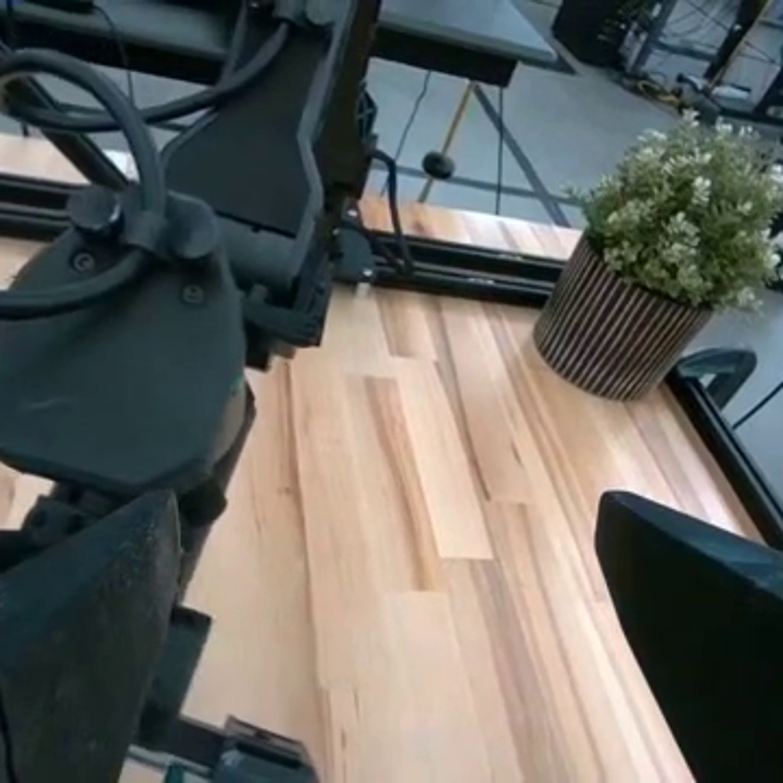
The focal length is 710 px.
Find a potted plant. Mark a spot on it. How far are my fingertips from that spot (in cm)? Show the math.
Where the fingertips would meet: pixel (400, 517), depth ≈ 10.9 cm
Potted plant: pixel (677, 253), depth ≈ 53.9 cm
Ahead = object depth − fingertip depth = 53.9 − 10.9 = 43.0 cm
Right of the fingertips ≈ 25.5 cm
Down from the fingertips ≈ -12.9 cm
Distance = √(ahead² + right² + down²) = √(43.0² + 25.5² + (-12.9)²) = 51.6 cm
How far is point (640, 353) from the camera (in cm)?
62.3
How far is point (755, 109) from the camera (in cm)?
434.4
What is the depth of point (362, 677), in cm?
40.9
